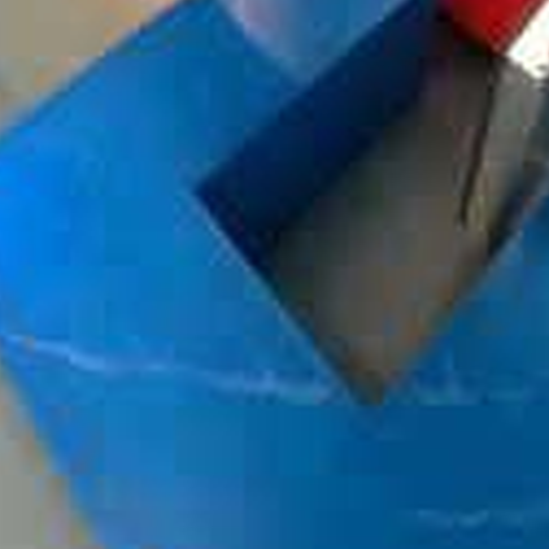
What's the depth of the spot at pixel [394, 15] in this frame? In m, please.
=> about 0.131 m
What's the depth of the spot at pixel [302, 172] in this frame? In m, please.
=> about 0.136 m
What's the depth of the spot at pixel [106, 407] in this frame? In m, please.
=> about 0.097 m
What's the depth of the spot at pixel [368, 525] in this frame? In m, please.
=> about 0.090 m
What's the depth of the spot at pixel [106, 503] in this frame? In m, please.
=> about 0.091 m
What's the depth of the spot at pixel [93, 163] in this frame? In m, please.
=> about 0.114 m
